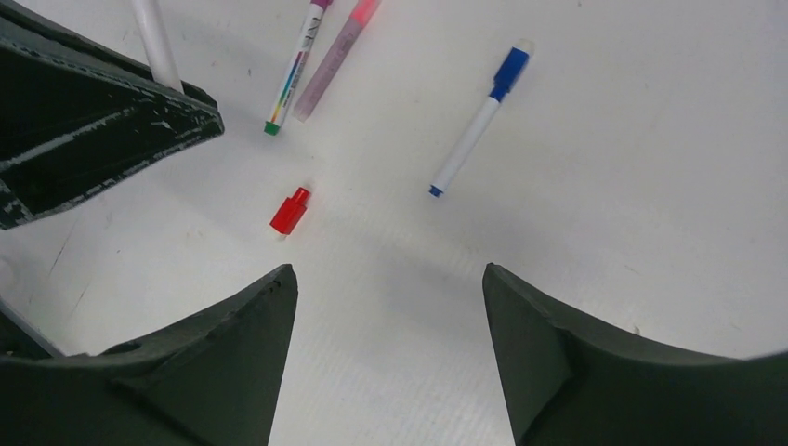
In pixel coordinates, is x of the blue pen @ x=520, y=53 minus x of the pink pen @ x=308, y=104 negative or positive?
Positive.
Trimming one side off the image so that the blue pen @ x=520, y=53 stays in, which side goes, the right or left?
Left.
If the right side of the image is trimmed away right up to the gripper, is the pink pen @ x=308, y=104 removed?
No.
